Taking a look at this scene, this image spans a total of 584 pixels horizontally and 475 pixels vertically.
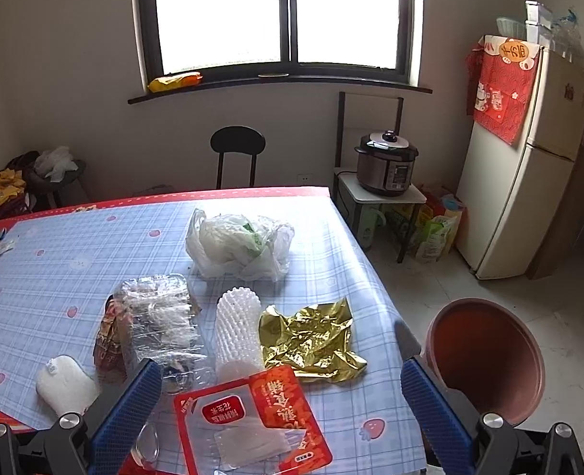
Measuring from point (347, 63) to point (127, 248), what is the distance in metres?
1.480

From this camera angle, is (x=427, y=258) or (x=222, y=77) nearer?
(x=222, y=77)

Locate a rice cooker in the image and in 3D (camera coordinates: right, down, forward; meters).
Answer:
(386, 164), at (0.418, -0.332, 1.241)

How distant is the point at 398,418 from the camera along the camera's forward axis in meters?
0.270

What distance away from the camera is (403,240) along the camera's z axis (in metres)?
1.598

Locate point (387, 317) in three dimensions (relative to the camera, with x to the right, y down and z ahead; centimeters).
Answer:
(13.1, 10.5, 37.6)

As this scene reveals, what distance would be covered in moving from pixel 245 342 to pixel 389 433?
195 mm

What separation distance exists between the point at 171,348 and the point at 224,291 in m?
0.169

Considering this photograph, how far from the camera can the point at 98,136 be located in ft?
4.118

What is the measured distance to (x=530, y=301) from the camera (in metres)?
1.369

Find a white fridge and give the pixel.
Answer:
[524, 166]

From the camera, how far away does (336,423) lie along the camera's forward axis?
0.953 ft

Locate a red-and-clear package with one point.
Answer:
(254, 427)

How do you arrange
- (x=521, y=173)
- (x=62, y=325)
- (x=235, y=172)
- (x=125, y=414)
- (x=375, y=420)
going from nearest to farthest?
(x=125, y=414)
(x=375, y=420)
(x=62, y=325)
(x=521, y=173)
(x=235, y=172)

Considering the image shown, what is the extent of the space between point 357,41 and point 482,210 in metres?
1.172

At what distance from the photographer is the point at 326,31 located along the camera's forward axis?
1.315 metres

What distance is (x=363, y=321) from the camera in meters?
0.386

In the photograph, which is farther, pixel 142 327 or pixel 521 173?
pixel 521 173

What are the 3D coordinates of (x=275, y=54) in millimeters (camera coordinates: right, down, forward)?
(-73, -981, 1353)

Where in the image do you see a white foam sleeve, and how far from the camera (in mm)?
[238, 334], 321 mm

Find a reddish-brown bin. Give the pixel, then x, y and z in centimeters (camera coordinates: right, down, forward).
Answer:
[486,362], at (42.5, 25.2, 49.3)

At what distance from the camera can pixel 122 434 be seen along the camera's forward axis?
0.218 feet

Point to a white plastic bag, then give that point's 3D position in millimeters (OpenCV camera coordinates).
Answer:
(240, 245), at (-82, 12, 465)
